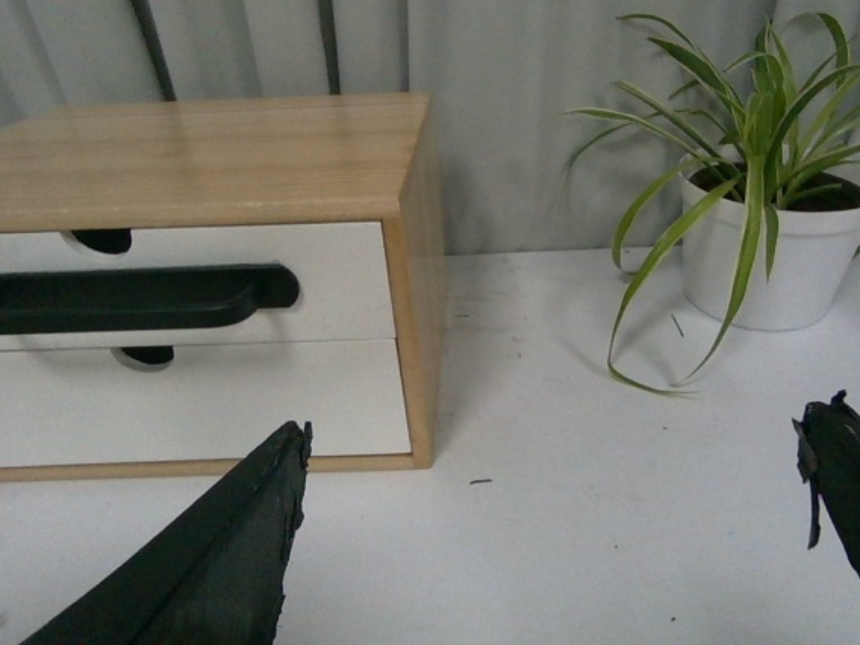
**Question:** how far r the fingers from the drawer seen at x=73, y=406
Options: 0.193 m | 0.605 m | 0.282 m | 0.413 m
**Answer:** 0.413 m

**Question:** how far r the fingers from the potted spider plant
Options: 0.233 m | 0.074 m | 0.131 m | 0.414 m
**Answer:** 0.414 m

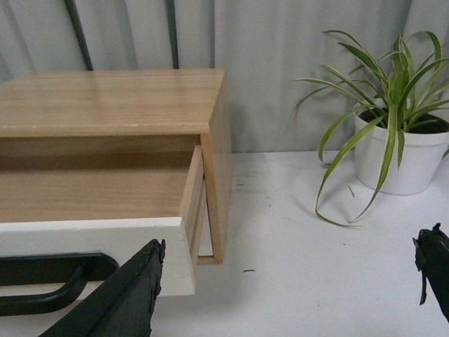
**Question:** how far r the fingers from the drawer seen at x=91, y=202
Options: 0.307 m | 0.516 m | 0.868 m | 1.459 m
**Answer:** 0.307 m

